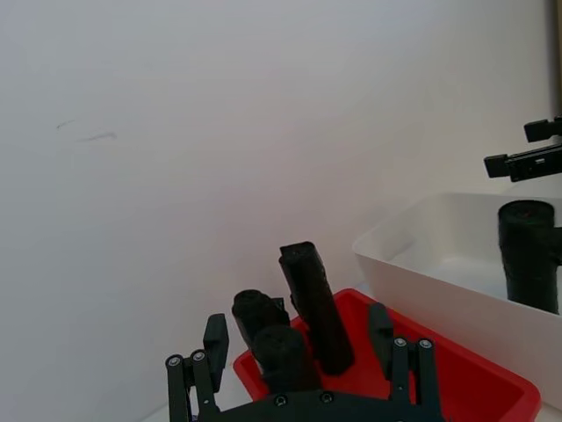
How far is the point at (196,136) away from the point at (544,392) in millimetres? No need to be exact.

Roughly 443 millimeters

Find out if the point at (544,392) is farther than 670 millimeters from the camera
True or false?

False

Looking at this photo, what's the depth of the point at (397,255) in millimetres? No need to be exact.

Roughly 507 millimeters

